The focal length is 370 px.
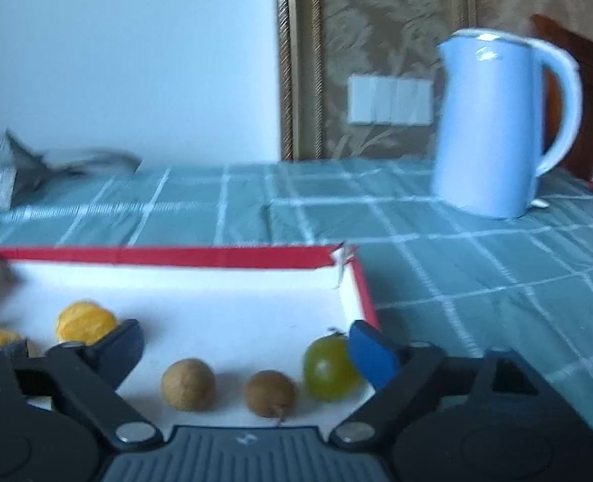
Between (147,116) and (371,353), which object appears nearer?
(371,353)

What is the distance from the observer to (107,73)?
59.8 centimetres

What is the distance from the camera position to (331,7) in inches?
22.62

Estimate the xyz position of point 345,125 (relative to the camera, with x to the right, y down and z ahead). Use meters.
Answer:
(0.095, -0.214, 0.675)

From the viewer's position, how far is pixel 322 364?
0.607 ft

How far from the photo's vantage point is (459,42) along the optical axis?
0.400 metres

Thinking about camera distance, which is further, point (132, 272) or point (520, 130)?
point (520, 130)

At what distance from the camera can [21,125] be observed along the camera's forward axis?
1.974ft

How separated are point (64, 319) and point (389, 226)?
324 millimetres

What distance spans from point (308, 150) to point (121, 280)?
1.562ft

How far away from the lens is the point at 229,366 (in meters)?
0.216

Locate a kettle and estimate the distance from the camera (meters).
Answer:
(490, 124), 0.405 meters

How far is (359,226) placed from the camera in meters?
0.399

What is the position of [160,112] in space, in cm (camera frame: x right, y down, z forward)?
(-25.3, -24.5, 65.0)

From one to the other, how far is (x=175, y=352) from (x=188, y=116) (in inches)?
21.68

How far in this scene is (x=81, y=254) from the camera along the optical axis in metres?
0.274

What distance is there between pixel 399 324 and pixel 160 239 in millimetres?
245

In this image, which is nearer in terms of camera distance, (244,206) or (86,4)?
(244,206)
